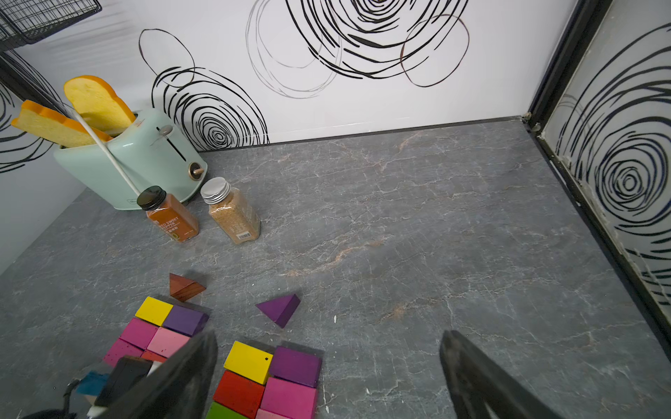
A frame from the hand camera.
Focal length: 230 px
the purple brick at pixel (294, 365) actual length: 6.2 cm
